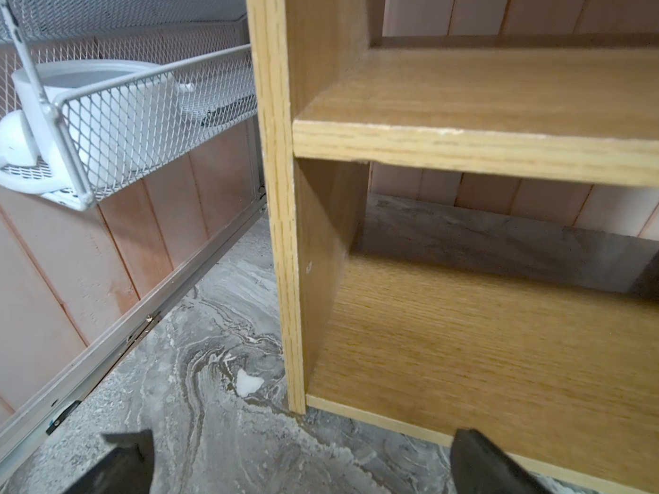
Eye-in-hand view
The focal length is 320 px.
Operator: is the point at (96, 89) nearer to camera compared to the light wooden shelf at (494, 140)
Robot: no
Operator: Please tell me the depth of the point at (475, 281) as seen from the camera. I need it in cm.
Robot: 26.9 centimetres
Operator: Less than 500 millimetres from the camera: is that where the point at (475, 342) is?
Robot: yes
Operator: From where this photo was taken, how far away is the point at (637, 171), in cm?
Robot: 8.9 centimetres
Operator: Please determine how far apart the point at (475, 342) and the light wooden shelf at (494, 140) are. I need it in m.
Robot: 0.166 metres
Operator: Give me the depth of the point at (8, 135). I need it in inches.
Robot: 6.4 inches
